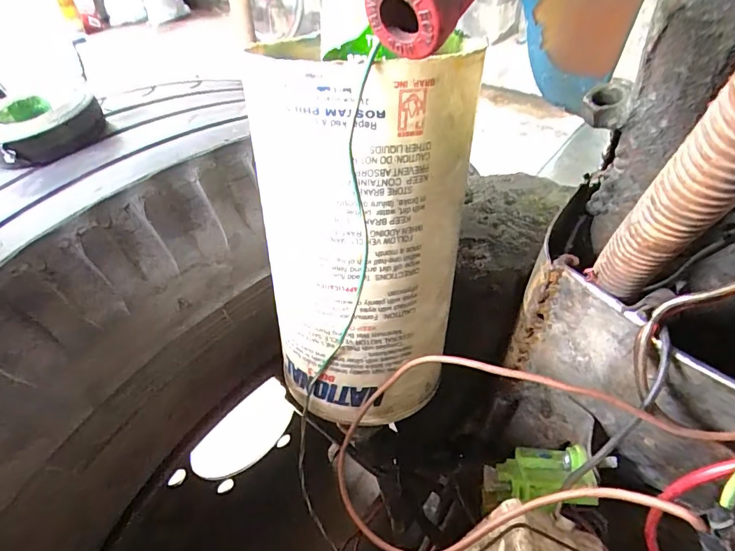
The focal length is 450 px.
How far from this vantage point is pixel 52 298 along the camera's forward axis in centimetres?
19.9

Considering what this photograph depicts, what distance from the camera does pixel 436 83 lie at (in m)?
0.14

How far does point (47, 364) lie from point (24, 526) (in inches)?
3.14

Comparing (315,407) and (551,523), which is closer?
(551,523)

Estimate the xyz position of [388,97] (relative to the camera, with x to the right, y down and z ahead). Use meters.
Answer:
(0.006, -0.054, 0.138)

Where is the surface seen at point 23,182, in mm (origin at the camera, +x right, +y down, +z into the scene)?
(-169, -46, 223)

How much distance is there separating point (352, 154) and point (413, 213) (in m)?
0.03

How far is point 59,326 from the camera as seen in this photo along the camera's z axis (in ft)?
0.66

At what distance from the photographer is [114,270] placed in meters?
0.21

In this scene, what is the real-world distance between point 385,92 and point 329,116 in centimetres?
1.9

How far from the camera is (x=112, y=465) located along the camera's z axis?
0.757 ft

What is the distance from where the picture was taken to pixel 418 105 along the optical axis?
140 millimetres

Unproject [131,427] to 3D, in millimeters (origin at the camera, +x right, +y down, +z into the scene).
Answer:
(-118, 76, 226)

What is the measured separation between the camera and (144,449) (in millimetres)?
243

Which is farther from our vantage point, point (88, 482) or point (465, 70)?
point (88, 482)

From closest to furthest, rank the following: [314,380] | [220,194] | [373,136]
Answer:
[373,136] < [314,380] < [220,194]

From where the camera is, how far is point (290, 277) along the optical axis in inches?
7.68

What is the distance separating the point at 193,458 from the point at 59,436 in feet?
1.01

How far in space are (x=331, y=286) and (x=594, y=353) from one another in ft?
0.38

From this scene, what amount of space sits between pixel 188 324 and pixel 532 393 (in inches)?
7.32

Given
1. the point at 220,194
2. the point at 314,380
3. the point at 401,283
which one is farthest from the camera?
the point at 220,194

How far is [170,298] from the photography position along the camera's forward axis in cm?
22.3

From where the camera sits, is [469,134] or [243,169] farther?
[243,169]
